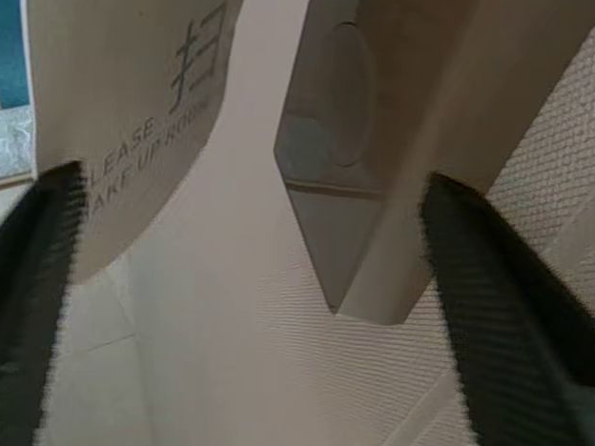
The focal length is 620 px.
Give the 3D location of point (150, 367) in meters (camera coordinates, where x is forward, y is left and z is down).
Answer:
(0.903, 0.224, 0.219)

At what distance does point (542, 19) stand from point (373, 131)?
46 millimetres

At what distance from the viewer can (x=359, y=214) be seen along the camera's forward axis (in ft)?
0.532

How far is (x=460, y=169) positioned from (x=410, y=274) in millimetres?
36

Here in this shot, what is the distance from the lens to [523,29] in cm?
11.6

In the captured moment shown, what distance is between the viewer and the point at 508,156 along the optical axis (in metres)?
0.138

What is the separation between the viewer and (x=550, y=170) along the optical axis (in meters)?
0.129

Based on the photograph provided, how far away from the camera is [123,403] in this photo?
3.314ft

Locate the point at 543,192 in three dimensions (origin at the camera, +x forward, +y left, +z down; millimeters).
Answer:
(132, -48, -6)

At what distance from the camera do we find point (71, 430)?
971 mm

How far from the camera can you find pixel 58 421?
97.5cm

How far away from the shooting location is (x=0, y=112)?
1.381 metres

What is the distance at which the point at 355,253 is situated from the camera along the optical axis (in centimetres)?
16.7

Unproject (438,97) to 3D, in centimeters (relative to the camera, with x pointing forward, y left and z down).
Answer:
(12.8, -2.7, -2.5)
